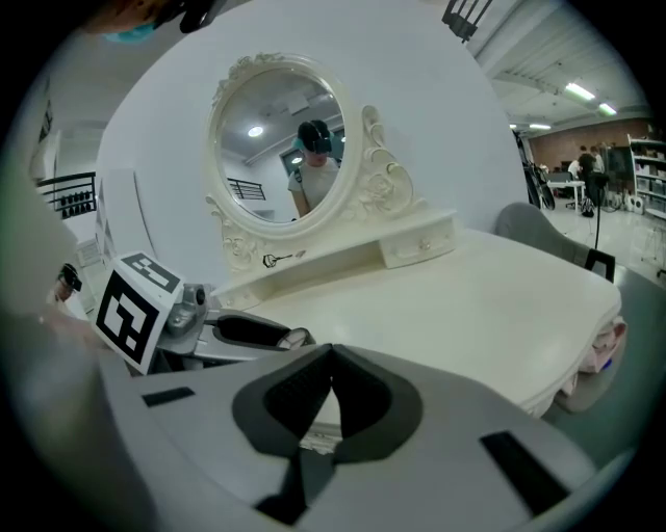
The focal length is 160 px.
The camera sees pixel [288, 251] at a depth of 488 millimeters.
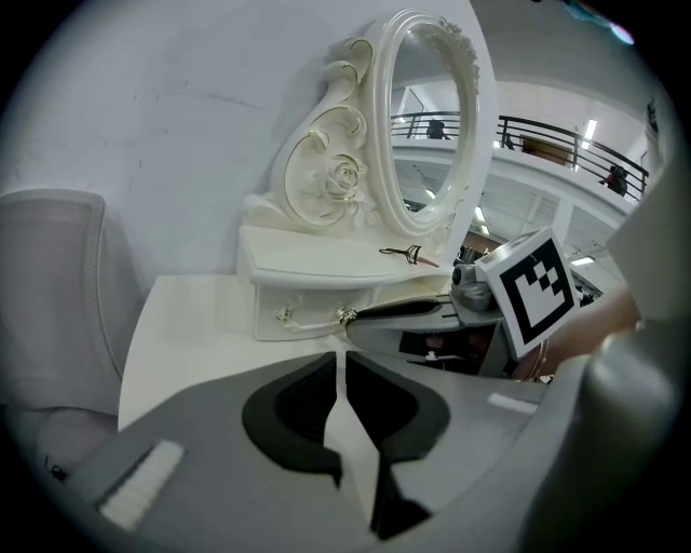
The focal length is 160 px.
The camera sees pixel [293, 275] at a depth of 117 millimeters.
